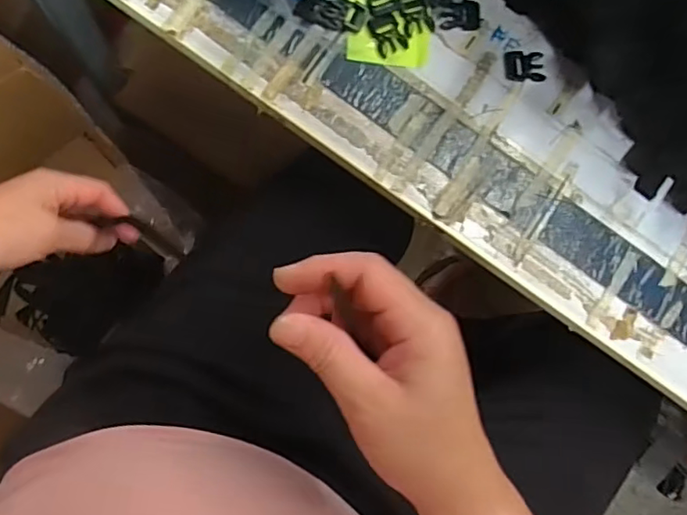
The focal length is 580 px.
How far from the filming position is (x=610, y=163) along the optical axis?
44.2 centimetres

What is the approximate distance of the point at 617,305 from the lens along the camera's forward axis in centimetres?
42.8

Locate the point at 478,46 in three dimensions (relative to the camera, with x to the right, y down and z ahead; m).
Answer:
(0.101, -0.158, 0.440)

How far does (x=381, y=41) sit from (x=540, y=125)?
13.4 centimetres

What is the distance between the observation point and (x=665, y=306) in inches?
17.04

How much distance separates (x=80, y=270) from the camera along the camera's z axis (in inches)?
40.54

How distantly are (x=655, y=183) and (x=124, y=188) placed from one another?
519mm

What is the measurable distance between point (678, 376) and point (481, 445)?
0.249 meters

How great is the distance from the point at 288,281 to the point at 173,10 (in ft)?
0.841

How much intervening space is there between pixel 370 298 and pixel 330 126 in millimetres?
198

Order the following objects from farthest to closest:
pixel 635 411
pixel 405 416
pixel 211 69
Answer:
pixel 635 411, pixel 211 69, pixel 405 416

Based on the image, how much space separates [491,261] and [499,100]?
12.1 cm

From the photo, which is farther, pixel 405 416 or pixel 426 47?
pixel 426 47

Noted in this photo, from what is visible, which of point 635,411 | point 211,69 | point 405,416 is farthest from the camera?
point 635,411

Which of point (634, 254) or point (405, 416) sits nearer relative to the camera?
point (405, 416)

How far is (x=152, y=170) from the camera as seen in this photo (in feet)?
4.268

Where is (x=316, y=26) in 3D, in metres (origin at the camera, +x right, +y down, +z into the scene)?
(-0.020, -0.168, 0.424)

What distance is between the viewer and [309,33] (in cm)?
42.2

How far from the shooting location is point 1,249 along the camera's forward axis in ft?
1.182

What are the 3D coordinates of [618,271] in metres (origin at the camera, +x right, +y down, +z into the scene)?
(0.199, 0.010, 0.430)

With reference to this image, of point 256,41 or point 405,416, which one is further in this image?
point 256,41

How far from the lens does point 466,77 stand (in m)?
0.436

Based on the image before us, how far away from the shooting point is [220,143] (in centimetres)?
106.0
